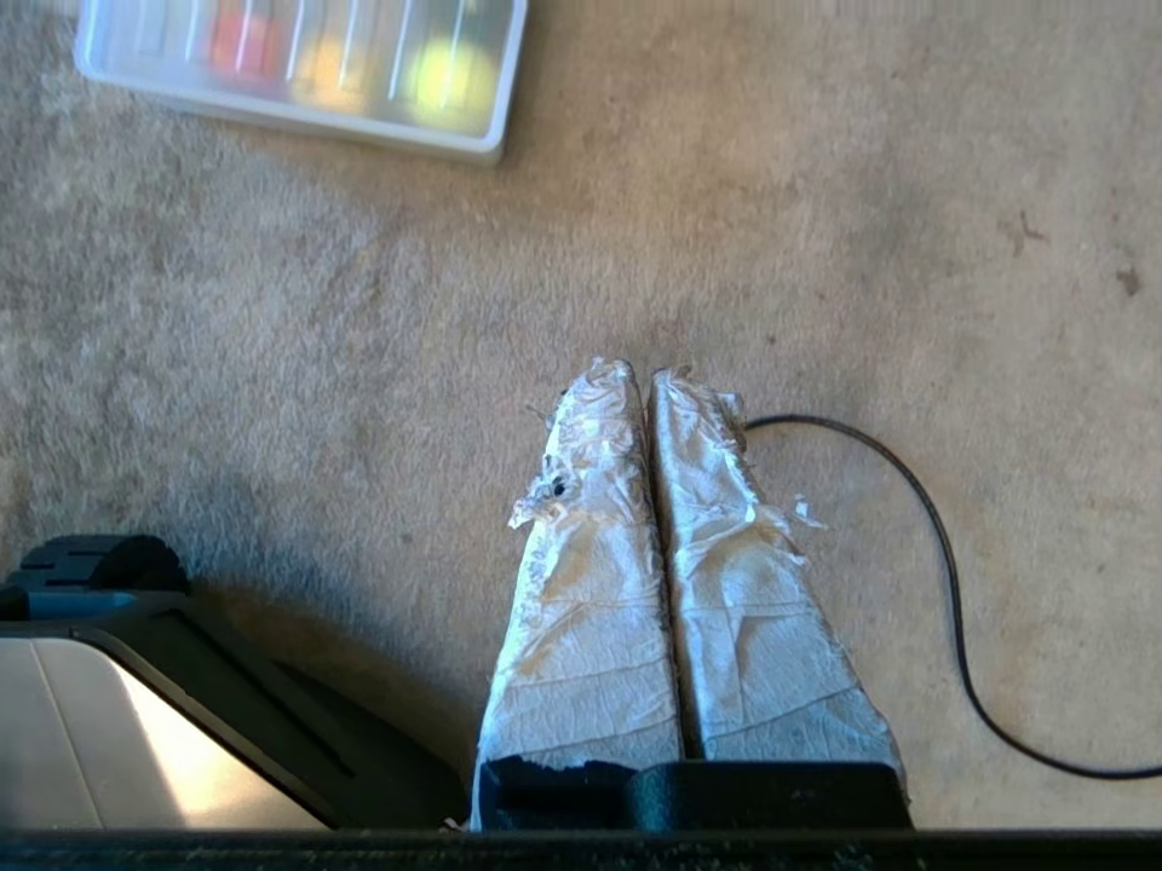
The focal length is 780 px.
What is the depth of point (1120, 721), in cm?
58.5
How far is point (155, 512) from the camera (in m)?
0.582
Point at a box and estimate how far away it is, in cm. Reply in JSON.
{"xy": [502, 71], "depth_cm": 48.2}
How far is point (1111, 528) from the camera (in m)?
0.574
